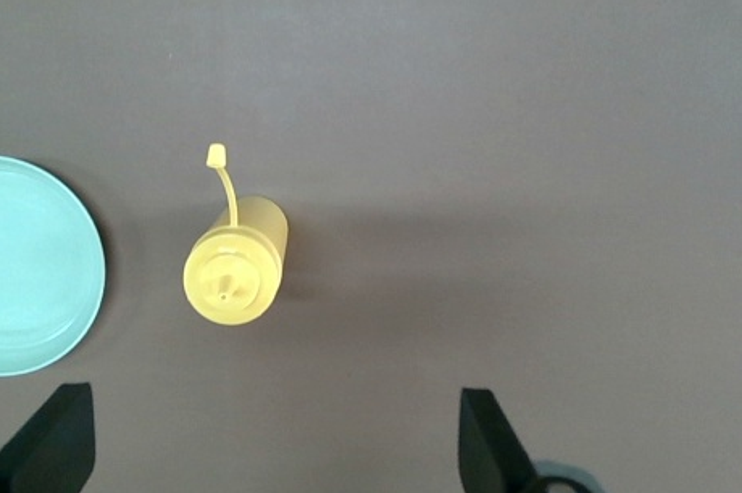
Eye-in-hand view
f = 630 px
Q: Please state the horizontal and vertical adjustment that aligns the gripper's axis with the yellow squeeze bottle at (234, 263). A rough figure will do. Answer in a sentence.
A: Move the gripper 43 mm to the left and 21 mm down.
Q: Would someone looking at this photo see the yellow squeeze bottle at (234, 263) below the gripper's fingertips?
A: No.
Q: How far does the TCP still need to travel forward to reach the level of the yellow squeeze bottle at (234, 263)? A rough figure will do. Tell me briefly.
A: 228 mm or so.
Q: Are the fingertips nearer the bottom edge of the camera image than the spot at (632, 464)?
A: No.
